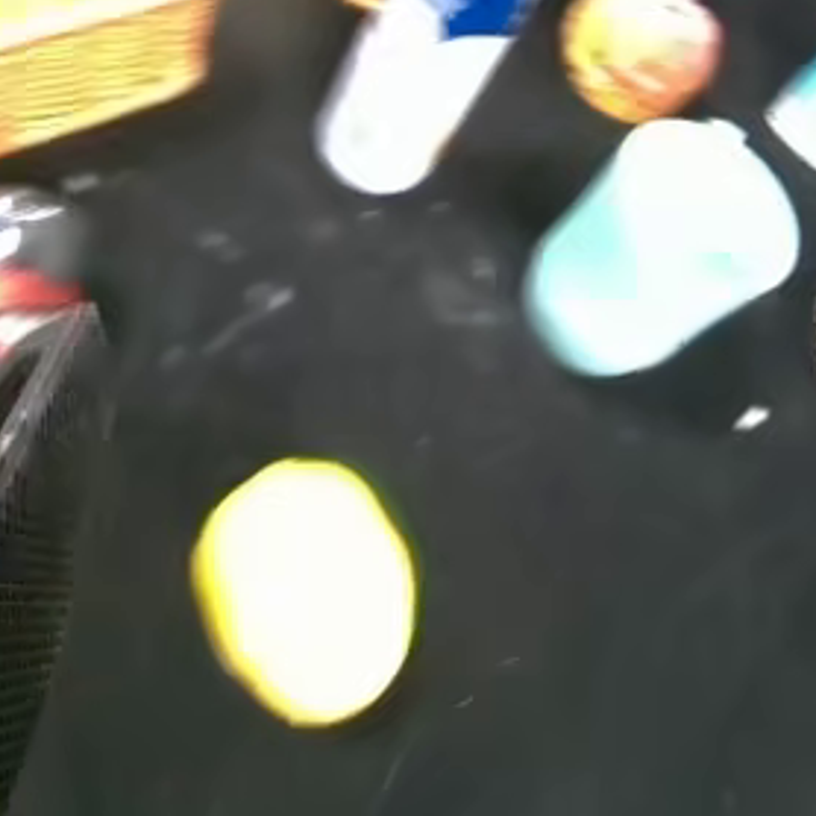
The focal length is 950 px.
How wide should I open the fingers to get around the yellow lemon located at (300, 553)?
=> 6.5 cm
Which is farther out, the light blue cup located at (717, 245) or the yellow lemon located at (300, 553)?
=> the light blue cup
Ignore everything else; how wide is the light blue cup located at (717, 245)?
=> 7.2 cm
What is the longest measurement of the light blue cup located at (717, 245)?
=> 11.5 cm
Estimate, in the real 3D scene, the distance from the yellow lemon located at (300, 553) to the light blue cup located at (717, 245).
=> 22.3 cm
